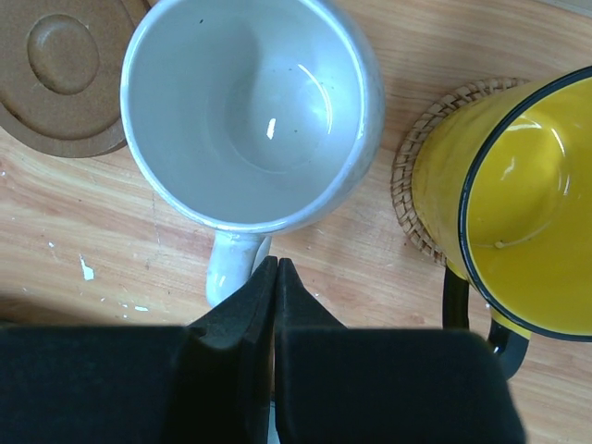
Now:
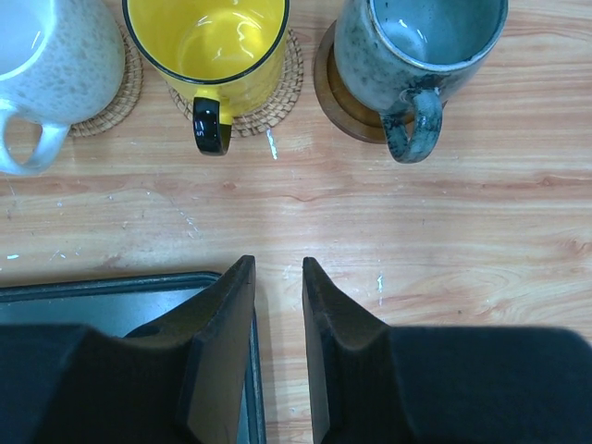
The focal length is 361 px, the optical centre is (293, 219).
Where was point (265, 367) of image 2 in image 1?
out of view
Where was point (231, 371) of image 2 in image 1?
on the gripper
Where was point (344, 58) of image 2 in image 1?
out of view
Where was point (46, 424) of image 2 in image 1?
on the gripper
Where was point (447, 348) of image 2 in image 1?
on the gripper
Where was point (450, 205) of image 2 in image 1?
out of view
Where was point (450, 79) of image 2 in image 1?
out of view
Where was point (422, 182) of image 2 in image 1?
out of view
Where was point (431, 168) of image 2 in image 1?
out of view
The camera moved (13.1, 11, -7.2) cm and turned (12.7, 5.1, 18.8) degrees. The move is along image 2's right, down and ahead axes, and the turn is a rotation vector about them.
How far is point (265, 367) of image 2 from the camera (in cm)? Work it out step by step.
Same point in image 1: out of view, so can't triangulate
Depth by eye ~ 28.8 cm
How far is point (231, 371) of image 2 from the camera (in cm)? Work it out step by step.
Same point in image 1: it moves with the camera, so can't triangulate
Depth by eye ~ 9.5 cm
